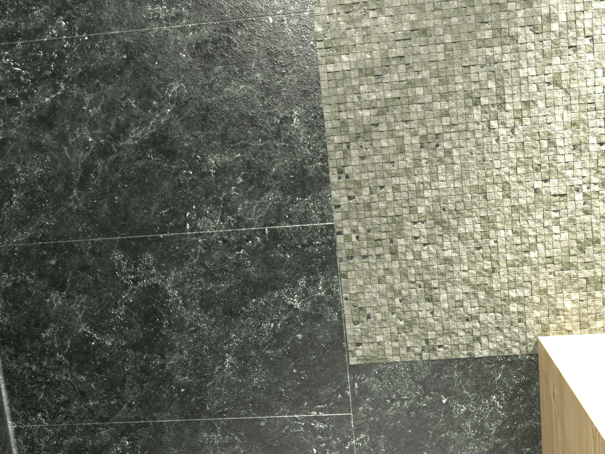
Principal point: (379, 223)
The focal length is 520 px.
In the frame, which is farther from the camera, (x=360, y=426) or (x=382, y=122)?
(x=360, y=426)

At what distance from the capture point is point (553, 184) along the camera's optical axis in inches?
52.8

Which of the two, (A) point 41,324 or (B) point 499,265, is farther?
(A) point 41,324

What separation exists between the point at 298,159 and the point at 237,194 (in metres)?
0.19

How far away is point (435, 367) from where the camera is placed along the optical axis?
1.43m

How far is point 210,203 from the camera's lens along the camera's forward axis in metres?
1.42

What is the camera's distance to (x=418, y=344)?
1.43 metres

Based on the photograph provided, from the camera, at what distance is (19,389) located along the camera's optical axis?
1536 millimetres

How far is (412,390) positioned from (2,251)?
1.23 m

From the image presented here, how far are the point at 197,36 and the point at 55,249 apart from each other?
728mm

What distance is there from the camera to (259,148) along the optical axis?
1.39 m

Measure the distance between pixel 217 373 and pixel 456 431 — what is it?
0.70m

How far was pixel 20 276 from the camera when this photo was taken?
1487 mm

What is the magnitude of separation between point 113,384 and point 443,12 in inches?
54.9

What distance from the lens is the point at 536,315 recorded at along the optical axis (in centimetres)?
139

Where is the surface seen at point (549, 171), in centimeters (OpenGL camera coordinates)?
(44, 13, -134)

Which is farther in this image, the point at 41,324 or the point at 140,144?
the point at 41,324

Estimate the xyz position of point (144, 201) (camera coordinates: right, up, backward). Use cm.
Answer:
(-65, 6, -143)

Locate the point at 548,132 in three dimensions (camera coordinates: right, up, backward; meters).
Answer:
(0.43, 0.23, -1.32)

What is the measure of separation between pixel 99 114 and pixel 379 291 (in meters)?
0.90

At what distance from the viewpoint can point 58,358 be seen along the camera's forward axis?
1513 millimetres
